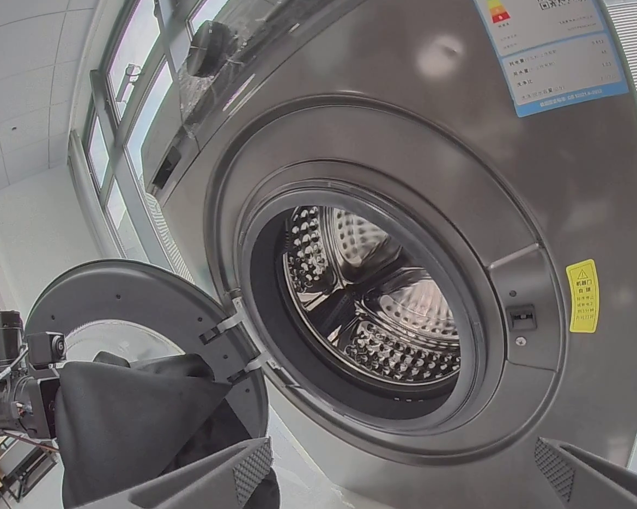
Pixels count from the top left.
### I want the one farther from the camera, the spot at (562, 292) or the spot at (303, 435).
The spot at (303, 435)

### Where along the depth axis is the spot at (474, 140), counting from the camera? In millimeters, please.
154 mm

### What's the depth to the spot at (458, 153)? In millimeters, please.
166 mm

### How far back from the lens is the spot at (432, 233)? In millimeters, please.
202 mm

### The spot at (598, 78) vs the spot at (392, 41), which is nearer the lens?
The spot at (598, 78)

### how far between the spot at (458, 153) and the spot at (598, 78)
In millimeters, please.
97 mm

